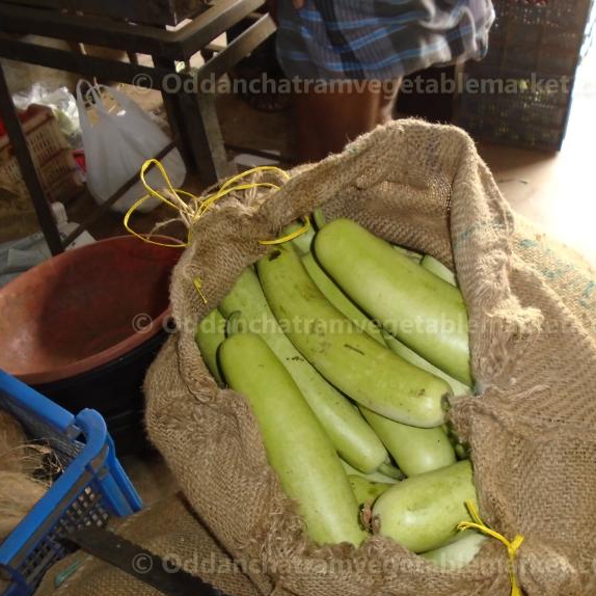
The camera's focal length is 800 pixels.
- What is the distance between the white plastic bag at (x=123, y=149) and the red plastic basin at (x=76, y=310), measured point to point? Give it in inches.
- The distance separating the white plastic bag at (x=123, y=149) and the red plastic basin at (x=76, y=310) is roughly 23.3 in.
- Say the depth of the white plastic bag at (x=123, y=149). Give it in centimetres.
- The white plastic bag at (x=123, y=149) lies at roughly 186.5 cm from the camera.
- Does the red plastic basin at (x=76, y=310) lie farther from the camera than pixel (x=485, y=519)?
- yep
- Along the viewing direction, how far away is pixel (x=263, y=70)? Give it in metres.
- In camera coordinates, pixel (x=263, y=70) has a depth of 2.210 m.
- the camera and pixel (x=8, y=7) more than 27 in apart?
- yep
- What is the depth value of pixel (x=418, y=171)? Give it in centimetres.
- Looking through the camera, pixel (x=418, y=171) is about 99.8 cm away.
